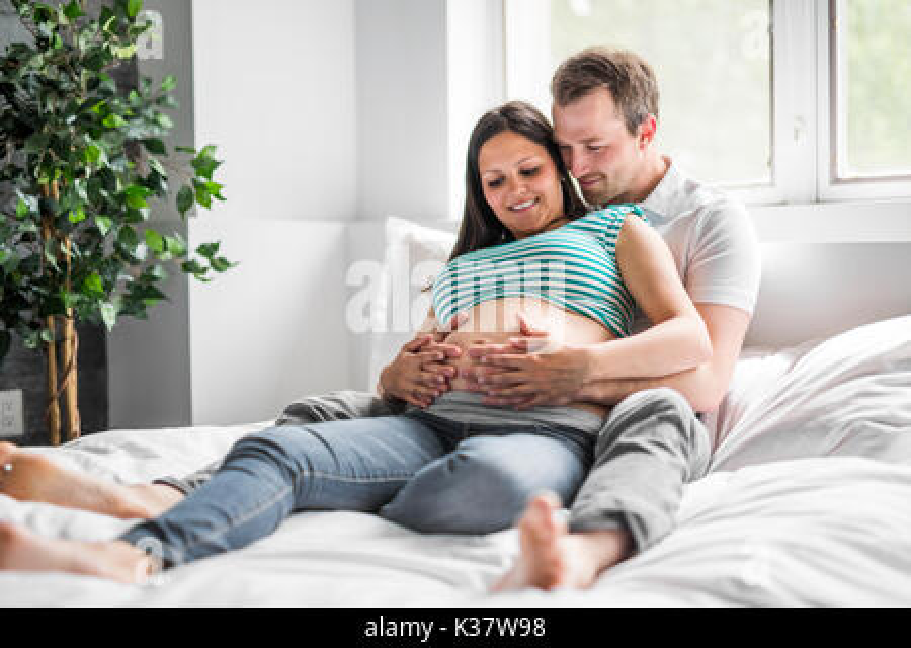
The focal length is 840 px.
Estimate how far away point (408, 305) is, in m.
1.93
